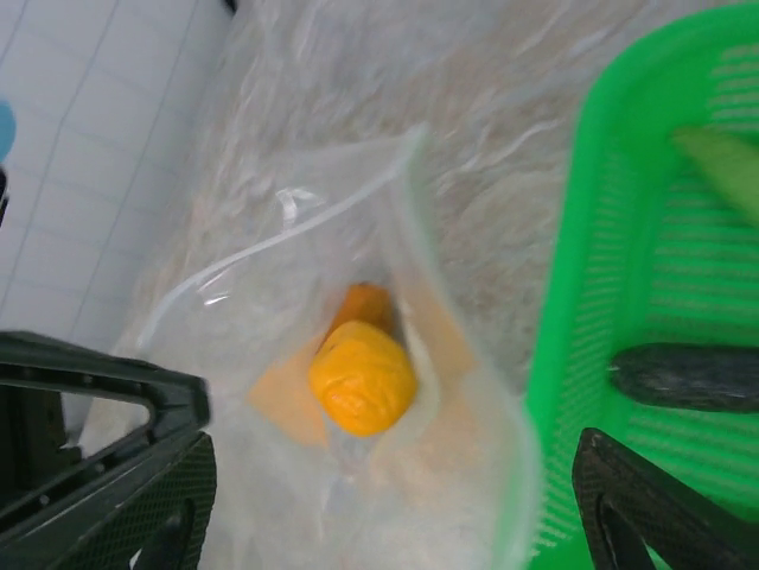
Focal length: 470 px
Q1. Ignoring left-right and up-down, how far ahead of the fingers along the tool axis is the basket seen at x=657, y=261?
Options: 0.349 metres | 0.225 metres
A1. 0.225 metres

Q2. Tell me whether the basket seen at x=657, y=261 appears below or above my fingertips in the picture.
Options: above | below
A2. above

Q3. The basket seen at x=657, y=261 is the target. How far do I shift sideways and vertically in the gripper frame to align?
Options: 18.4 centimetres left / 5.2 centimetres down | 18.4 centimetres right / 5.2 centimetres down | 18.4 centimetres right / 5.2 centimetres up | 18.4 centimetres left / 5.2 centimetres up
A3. 18.4 centimetres right / 5.2 centimetres down

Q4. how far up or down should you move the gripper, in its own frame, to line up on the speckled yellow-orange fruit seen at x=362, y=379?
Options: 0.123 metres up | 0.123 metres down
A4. 0.123 metres down

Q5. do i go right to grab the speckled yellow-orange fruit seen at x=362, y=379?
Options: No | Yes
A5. No

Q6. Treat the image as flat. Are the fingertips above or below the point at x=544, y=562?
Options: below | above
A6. above

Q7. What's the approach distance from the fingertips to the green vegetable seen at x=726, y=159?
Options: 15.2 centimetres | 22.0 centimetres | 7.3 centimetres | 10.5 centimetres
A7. 22.0 centimetres

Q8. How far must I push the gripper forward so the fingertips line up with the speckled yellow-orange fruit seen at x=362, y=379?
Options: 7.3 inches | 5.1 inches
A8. 7.3 inches

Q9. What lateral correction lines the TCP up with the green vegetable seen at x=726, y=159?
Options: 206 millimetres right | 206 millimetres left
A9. 206 millimetres right

